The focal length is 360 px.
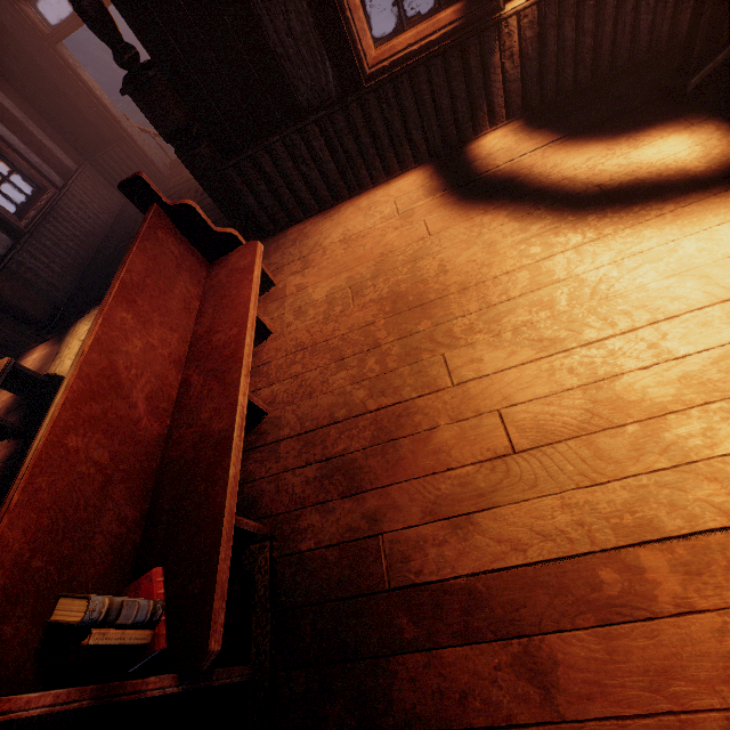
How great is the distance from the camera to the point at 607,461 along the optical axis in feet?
5.53

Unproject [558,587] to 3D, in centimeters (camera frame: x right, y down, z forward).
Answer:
(80, 92, 151)

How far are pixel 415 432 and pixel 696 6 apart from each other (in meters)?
3.49

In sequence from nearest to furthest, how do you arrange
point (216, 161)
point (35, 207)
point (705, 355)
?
point (705, 355)
point (216, 161)
point (35, 207)

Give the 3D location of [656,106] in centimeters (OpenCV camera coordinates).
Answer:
(229, -203, 286)

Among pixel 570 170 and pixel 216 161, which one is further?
pixel 216 161

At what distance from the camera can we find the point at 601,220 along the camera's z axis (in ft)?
8.07

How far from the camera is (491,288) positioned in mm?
2514

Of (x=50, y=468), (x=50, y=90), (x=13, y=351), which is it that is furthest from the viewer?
(x=50, y=90)

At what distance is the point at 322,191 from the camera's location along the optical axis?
385cm

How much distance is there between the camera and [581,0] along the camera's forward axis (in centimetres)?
290

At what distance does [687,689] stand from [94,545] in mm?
2347

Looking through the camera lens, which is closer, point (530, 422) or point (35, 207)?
point (530, 422)

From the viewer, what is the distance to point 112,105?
643 centimetres

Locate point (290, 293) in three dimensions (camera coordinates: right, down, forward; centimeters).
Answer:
(-70, -67, 341)

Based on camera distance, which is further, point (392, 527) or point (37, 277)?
point (37, 277)

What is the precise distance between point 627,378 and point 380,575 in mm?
1588

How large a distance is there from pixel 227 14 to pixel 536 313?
3.18 metres

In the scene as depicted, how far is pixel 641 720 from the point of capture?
4.06 feet

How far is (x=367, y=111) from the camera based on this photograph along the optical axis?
3.33 meters

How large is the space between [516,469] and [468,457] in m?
0.24

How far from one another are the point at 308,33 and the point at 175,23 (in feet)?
3.29

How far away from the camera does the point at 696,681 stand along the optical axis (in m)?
1.24
